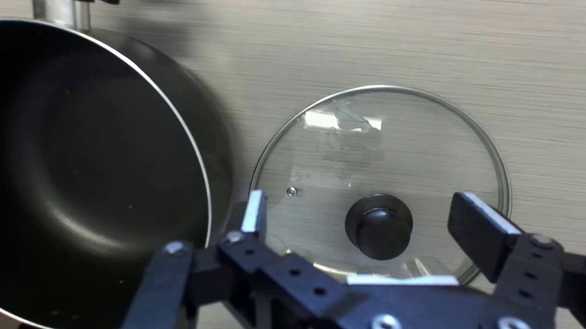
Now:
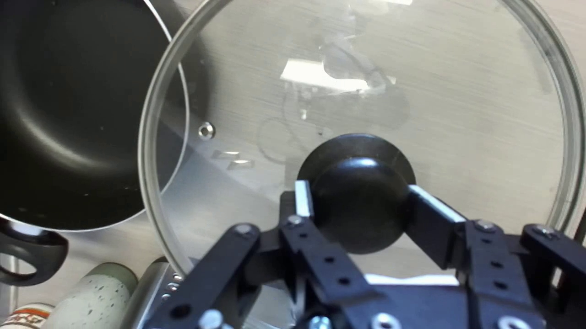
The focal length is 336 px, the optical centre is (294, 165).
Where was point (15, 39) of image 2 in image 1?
[38, 134]
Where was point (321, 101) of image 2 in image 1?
[355, 144]
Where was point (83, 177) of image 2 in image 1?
[116, 261]
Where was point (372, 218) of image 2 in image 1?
moved
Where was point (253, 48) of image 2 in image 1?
[272, 101]
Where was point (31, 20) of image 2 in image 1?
[50, 113]
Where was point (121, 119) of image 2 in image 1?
[147, 196]
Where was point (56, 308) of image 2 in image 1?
out of view
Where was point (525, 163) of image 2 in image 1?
out of view
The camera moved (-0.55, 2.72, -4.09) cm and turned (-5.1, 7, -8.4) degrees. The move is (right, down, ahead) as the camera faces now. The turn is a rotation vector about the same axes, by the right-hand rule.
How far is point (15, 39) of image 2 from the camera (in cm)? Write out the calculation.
Same point in image 1: (38, 134)
Lens distortion: small
Without the rotation = (38, 134) rotated by (5.1, -7, 8.4) degrees = (-29, 53)
Disparity in x = -29 - 15 = -44 px
Pixels from centre = -29 - 294 = -323 px
Depth = (focal length · move right - pixels from centre · move ahead) / disparity = (336 · (-0.55) - (-323) · (-4.09)) / (-44) = (-184.8 - 1321.07) / (-44) = -1505.87 / (-44) = 34.2 cm
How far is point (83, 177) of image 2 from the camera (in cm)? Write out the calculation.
Same point in image 1: (116, 261)
Lens distortion: small
Without the rotation = (116, 261) rotated by (5.1, -7, 8.4) degrees = (53, 204)
Disparity in x = 53 - 83 = -30 px
Pixels from centre = 53 - 294 = -241 px
Depth = (focal length · move right - pixels from centre · move ahead) / disparity = (336 · (-0.55) - (-241) · (-4.09)) / (-30) = (-184.8 - 985.69) / (-30) = -1170.49 / (-30) = 39.0 cm
